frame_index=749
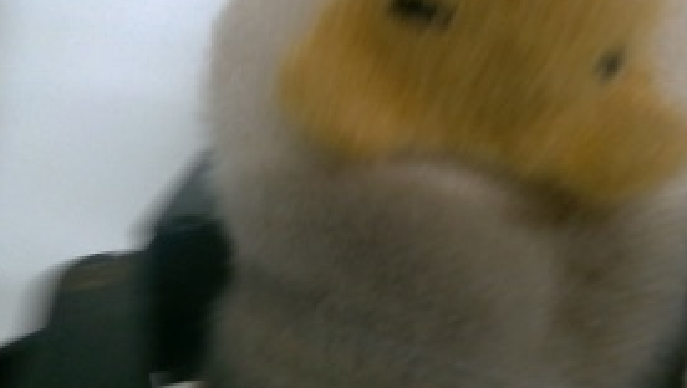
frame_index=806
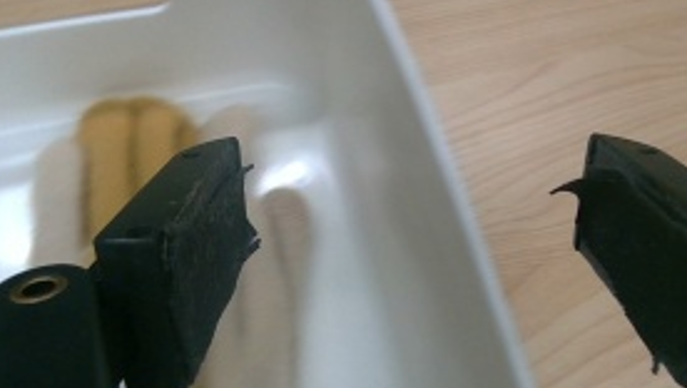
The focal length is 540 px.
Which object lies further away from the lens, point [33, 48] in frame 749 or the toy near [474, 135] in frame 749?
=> point [33, 48] in frame 749
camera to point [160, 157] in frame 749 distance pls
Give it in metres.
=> 0.122
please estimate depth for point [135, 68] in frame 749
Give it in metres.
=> 0.121
